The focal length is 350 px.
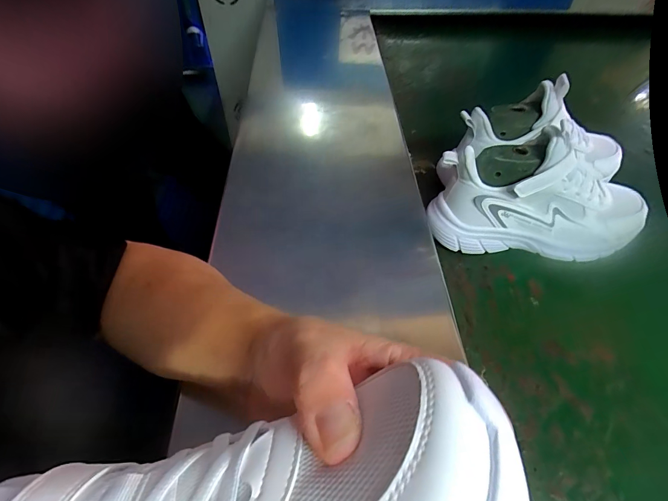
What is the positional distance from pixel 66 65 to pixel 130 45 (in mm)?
255

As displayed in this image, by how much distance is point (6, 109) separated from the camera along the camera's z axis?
102.8 cm

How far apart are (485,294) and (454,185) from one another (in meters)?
0.122

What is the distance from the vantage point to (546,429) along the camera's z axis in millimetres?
299

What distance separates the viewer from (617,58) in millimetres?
1097

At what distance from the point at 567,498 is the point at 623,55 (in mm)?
1351

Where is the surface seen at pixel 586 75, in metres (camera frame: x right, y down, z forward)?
(0.799, -0.555, 1.115)

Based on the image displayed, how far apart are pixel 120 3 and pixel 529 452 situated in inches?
43.28

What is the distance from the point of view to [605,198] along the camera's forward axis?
1.269 feet

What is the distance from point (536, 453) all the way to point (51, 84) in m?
1.357

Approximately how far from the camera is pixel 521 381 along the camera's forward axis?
32.4cm

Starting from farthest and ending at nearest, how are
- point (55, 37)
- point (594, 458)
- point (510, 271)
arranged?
point (55, 37) > point (510, 271) > point (594, 458)

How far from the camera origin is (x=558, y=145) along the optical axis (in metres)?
0.332

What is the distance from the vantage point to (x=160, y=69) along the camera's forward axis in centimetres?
90.9

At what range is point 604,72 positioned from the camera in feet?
3.649

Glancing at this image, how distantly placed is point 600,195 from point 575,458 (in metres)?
0.266

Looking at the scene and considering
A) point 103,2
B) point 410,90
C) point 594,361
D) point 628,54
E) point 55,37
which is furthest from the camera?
point 628,54

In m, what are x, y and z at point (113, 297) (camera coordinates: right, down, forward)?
(-0.170, 0.036, 0.271)

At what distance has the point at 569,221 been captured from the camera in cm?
38.3

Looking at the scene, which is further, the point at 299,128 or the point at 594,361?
the point at 299,128

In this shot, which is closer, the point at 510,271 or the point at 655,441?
the point at 655,441

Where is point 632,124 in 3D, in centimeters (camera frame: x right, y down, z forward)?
(103.4, -43.7, 122.3)

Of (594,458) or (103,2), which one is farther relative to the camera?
(103,2)
